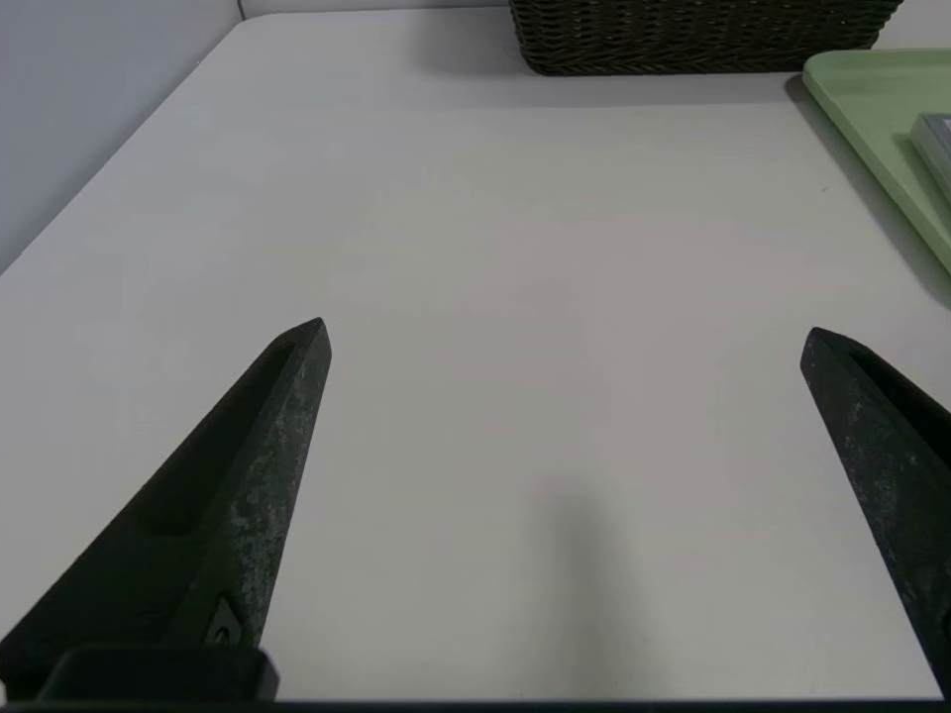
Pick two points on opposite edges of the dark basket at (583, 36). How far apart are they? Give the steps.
Actual size ≈ 23.7 cm
Edges: (518, 37), (876, 37)
Size in pixels = 876 − 518 = 358 px
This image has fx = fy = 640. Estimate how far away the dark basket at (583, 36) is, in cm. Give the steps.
Distance from the camera = focal length × actual size / size in pixels = 640 × 23.7 / 358 = 42.4 cm
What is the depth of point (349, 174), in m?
0.352
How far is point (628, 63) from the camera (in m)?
0.427
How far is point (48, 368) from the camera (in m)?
0.253
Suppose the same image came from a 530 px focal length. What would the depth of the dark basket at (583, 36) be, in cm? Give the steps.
Distance from the camera = focal length × actual size / size in pixels = 530 × 23.7 / 358 = 35.1 cm
